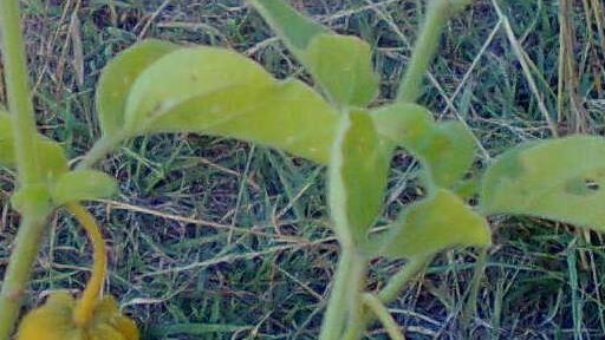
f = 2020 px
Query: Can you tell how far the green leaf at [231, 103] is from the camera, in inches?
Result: I'd say 15.7 inches.
